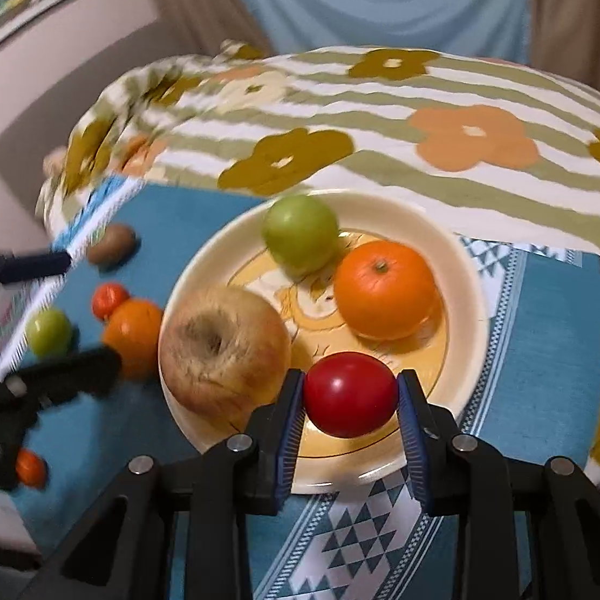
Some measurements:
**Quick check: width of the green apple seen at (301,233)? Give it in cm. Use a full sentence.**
Measured across, the green apple seen at (301,233) comes to 4.9cm.

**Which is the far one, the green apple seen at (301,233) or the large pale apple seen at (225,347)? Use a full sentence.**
In terms of distance to the camera, between the green apple seen at (301,233) and the large pale apple seen at (225,347) the larger belongs to the green apple.

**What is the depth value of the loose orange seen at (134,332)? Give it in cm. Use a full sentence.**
Seen from the camera, the loose orange seen at (134,332) lies at a depth of 17.9cm.

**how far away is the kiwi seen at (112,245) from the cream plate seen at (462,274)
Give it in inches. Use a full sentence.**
The distance from the cream plate seen at (462,274) to the kiwi seen at (112,245) is 12.6in.

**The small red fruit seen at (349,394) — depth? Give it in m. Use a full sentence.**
Relative to the camera, the small red fruit seen at (349,394) sits at a depth of 0.107m.

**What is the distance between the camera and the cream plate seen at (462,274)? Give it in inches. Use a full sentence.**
Measured from the camera, the cream plate seen at (462,274) is 7.2in away.

